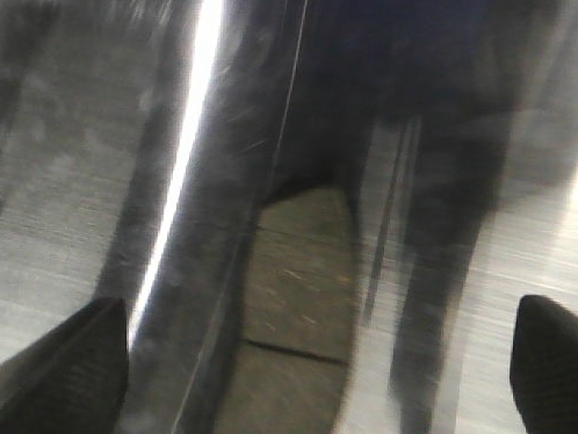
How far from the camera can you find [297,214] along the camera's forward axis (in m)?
0.177

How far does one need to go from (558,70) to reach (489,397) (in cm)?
10.8

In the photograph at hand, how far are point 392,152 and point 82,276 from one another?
110mm

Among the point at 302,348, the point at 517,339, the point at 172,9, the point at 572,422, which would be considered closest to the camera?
the point at 572,422

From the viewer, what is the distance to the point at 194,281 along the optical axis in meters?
0.191

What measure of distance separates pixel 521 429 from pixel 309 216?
9.4cm

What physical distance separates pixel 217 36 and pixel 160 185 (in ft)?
0.176

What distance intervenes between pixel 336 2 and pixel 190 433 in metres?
0.149

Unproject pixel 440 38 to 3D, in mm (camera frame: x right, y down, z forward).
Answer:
(51, -60, 188)

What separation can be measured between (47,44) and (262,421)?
0.143 metres

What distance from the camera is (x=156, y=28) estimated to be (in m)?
0.196

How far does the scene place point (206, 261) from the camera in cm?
19.1

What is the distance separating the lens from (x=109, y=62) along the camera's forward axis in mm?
197

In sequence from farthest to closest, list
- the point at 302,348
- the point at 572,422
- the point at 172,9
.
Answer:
the point at 172,9
the point at 302,348
the point at 572,422

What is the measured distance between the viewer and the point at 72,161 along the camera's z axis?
0.196m

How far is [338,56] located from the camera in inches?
7.51

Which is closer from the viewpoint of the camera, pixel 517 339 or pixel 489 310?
pixel 517 339

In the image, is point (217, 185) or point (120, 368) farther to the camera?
point (217, 185)

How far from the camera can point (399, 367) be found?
0.184 meters

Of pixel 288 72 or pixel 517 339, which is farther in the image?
pixel 288 72

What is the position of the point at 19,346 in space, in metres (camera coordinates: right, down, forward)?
(-0.087, 0.042, 0.195)

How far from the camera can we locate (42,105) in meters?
0.198

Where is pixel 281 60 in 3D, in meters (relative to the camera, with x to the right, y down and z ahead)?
(-0.002, -0.053, 0.192)
